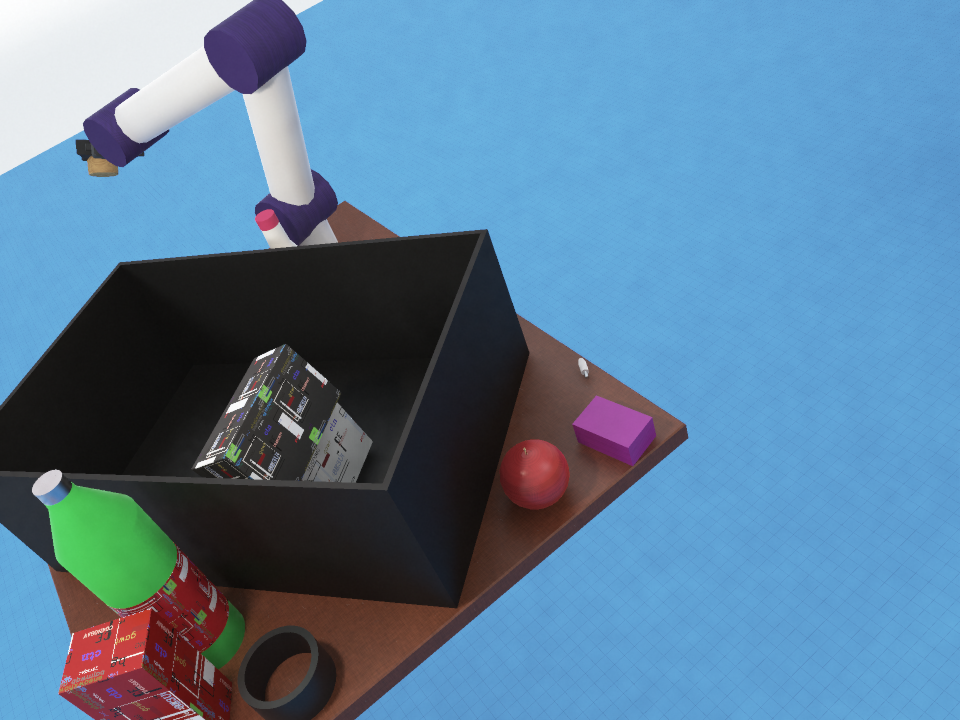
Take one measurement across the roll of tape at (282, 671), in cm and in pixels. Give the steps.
Real span ≈ 10.3 cm
Edges: (254, 643), (320, 710)
Span in pixels = sqrt((320 - 254)^2 + (710 - 643)^2) = 94 px
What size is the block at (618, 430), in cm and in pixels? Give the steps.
Real span ≈ 9.1 cm
Edges: (580, 414), (649, 444)
Span in pixels = sqrt((649 - 580)^2 + (444 - 414)^2) = 75 px
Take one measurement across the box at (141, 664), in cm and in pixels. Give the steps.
Real span ≈ 14.8 cm
Edges: (65, 664), (212, 664)
Span in pixels = 212 - 65 = 147 px
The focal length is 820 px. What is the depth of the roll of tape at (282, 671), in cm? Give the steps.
Distance = focal length * real span / span in pixels = 820 * 10.3 / 94 = 89.9 cm
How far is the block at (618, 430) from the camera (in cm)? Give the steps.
Distance = focal length * real span / span in pixels = 820 * 9.1 / 75 = 99.5 cm
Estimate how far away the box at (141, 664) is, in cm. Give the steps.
Distance = focal length * real span / span in pixels = 820 * 14.8 / 147 = 82.6 cm
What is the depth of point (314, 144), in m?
3.797
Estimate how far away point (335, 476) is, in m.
1.038
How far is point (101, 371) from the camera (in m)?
1.206
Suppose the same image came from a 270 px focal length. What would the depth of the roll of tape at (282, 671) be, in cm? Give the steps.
Distance = focal length * real span / span in pixels = 270 * 10.3 / 94 = 29.6 cm
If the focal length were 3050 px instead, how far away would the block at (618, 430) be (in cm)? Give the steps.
Distance = focal length * real span / span in pixels = 3050 * 9.1 / 75 = 370.1 cm
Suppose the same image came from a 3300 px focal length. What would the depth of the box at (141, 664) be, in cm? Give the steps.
Distance = focal length * real span / span in pixels = 3300 * 14.8 / 147 = 332.2 cm
